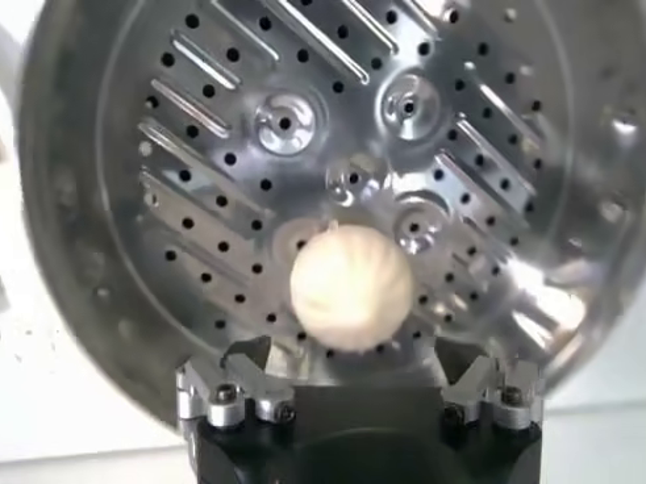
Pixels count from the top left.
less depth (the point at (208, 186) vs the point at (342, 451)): point at (342, 451)
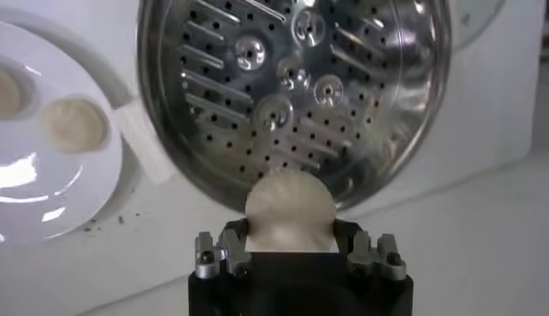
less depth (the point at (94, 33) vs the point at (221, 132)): point at (221, 132)
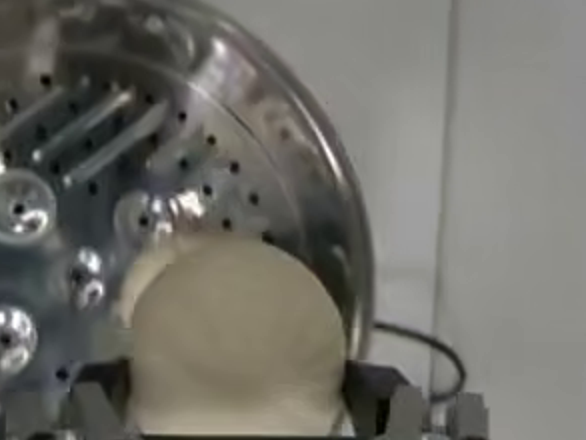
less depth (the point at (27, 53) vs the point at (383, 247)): point at (27, 53)
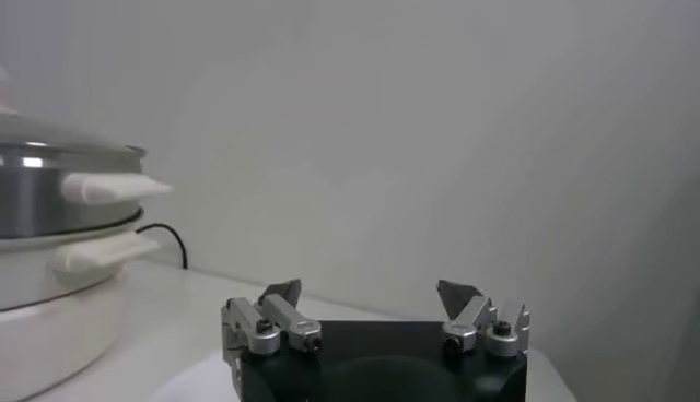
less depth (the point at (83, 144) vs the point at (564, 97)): point at (83, 144)
